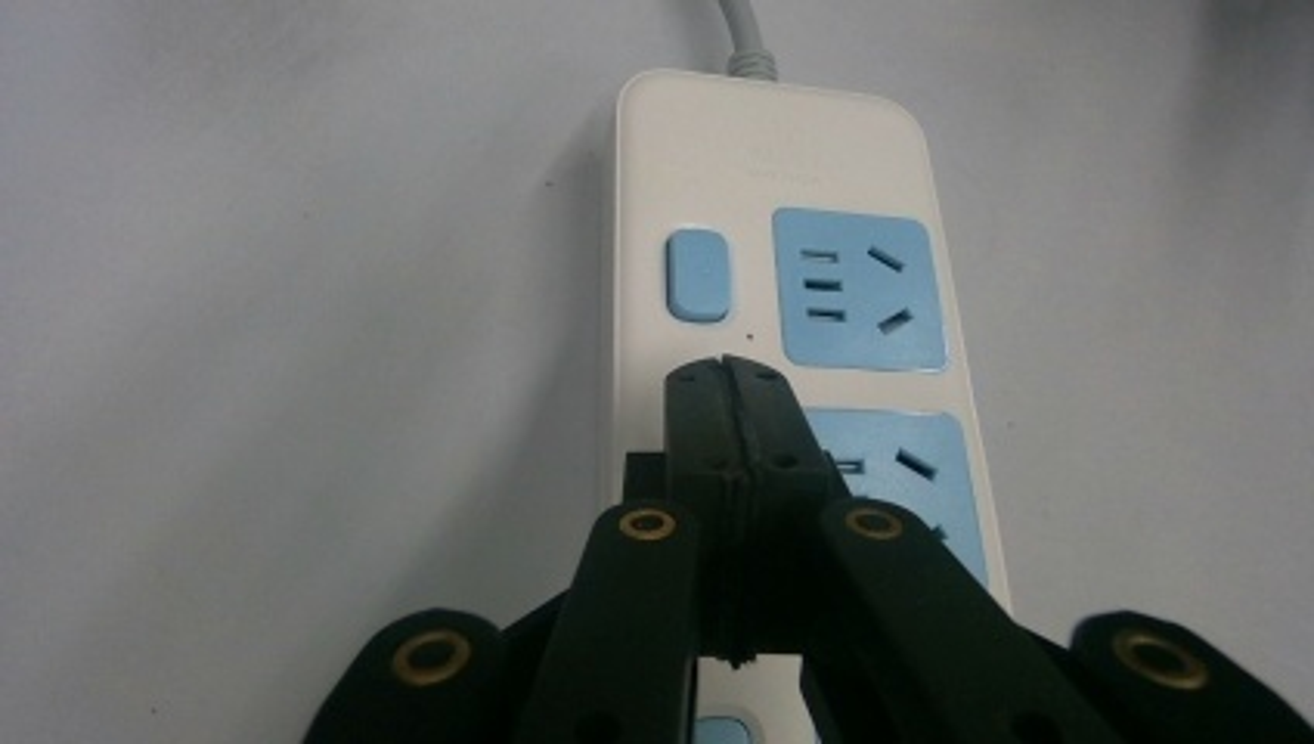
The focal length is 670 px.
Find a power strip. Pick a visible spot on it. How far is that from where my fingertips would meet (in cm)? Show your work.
Where the fingertips would meet: at (718, 410), depth ≈ 11.2 cm
Power strip: at (779, 255), depth ≈ 13.1 cm
Forward = object depth - fingertip depth = 13.1 - 11.2 = 1.9 cm
Right of the fingertips ≈ 1.4 cm
Down from the fingertips ≈ -2.9 cm
Total distance = √(forward² + right² + down²) = √(1.9² + 1.4² + (-2.9)²) = 3.7 cm
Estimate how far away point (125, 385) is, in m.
0.129
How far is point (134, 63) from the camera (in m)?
0.154
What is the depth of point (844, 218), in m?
0.137
